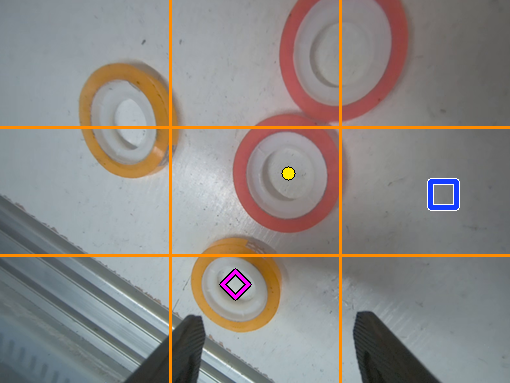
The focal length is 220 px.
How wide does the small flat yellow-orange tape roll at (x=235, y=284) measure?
5.3 centimetres

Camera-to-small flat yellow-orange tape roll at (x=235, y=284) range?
13.2 centimetres

